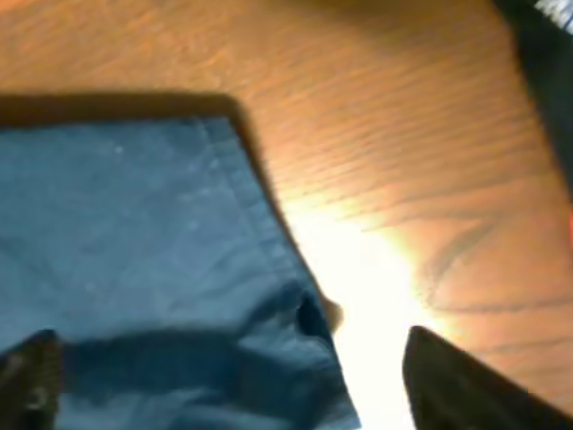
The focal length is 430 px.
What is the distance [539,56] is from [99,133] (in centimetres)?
20.9

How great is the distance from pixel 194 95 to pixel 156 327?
137 millimetres

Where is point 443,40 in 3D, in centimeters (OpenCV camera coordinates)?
(7.0, -7.9, 20.2)

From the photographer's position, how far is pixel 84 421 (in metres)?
0.244

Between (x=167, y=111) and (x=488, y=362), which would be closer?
(x=167, y=111)

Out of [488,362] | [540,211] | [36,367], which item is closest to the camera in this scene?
[36,367]

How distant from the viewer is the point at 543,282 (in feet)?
0.755

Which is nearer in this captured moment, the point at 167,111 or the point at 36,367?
the point at 36,367

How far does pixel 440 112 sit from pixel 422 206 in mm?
46

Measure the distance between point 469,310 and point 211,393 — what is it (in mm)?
143

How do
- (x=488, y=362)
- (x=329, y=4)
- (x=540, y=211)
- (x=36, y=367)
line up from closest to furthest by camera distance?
(x=36, y=367) < (x=329, y=4) < (x=540, y=211) < (x=488, y=362)

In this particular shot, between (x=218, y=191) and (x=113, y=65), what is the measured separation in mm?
85

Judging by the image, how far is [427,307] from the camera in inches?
9.34

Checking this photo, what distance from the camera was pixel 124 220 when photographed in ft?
0.765

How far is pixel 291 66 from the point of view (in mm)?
208

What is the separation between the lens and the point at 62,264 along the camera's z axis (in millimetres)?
243

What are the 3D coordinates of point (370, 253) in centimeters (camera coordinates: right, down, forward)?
(4.3, 2.0, 23.1)

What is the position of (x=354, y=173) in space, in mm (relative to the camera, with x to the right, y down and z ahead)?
(33, -21, 220)

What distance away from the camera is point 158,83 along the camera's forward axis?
0.213m

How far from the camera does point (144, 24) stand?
0.672 ft

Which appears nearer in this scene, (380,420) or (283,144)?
(283,144)

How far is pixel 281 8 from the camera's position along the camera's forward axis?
7.91 inches

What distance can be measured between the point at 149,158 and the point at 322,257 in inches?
4.20
